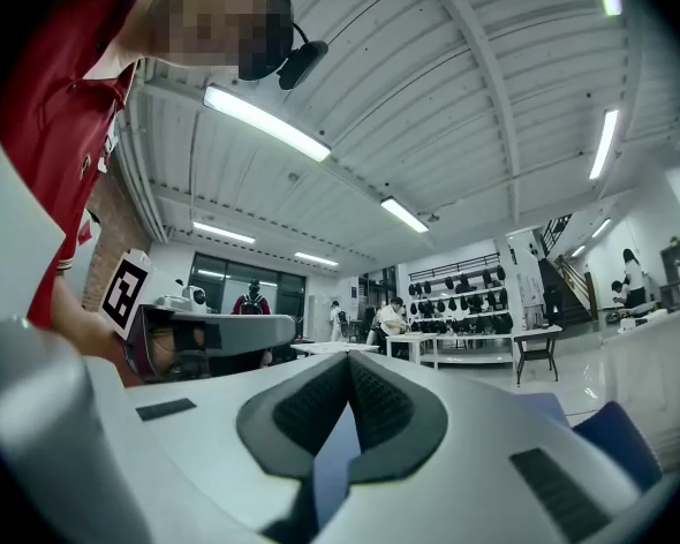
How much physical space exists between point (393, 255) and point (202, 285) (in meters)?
5.538

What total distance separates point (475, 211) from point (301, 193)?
329.3 cm

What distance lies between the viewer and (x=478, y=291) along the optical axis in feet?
8.870

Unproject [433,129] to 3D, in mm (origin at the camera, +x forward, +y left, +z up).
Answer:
(1447, -1038, 1600)

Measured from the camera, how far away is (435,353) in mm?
2750

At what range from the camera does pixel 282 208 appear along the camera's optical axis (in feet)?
9.996

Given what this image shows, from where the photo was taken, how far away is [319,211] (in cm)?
313.6

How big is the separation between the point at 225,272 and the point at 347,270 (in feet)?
12.204

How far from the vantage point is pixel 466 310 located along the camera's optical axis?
2851mm

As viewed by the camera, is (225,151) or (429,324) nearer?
(225,151)

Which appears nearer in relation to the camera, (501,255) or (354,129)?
(354,129)

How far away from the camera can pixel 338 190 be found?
102.04 inches

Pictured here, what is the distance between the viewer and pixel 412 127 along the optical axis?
1477mm

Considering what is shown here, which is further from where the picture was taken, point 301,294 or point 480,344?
point 301,294

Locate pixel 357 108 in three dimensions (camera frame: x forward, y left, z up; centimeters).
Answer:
(134.9, -16.0, 164.9)

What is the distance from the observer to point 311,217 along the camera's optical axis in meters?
3.322

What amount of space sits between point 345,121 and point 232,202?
2.457m

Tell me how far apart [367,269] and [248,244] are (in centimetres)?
361.0

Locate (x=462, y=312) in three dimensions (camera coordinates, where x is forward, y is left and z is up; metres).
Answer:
(2.885, -2.367, -0.815)

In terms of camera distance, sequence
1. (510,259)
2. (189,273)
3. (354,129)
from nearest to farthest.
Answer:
1. (354,129)
2. (510,259)
3. (189,273)

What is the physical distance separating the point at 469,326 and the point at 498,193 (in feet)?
8.201

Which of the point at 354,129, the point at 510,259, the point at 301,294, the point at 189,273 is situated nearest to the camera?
the point at 354,129

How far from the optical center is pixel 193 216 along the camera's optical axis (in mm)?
3076
